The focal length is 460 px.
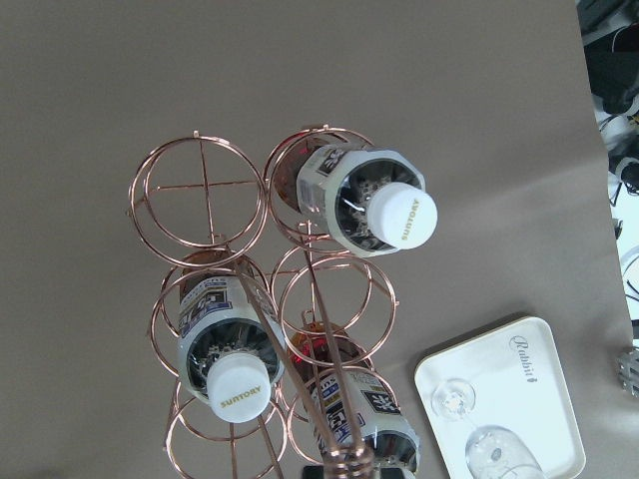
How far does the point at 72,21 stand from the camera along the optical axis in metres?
0.551

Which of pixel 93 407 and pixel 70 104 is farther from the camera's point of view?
pixel 93 407

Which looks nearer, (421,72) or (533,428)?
(421,72)

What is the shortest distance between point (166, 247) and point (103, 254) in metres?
0.079

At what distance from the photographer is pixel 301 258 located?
627mm

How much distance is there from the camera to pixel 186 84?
0.577m

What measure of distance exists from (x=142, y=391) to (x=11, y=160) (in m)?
0.340

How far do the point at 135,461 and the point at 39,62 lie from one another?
21.15 inches

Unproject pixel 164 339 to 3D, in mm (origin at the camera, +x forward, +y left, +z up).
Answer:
(622, 208, -131)

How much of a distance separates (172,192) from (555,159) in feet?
1.696

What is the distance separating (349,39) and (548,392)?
57.7 cm

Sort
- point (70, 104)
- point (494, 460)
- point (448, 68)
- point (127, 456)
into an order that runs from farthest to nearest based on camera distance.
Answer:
point (494, 460) → point (127, 456) → point (448, 68) → point (70, 104)

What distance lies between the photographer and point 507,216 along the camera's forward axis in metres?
0.643

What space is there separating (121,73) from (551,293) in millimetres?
647

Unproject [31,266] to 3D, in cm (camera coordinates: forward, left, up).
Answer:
(58.9, 36.7, -3.1)

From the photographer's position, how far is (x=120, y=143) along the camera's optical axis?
580mm

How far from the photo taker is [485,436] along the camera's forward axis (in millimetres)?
692

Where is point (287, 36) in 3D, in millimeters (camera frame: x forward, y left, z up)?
(578, 41, 256)

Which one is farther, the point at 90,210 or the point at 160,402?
the point at 160,402

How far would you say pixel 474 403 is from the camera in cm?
68.2

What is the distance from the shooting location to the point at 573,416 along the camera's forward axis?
69.6 cm

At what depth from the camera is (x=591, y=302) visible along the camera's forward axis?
2.212 feet

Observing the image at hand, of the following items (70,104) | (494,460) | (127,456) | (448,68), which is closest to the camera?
(70,104)
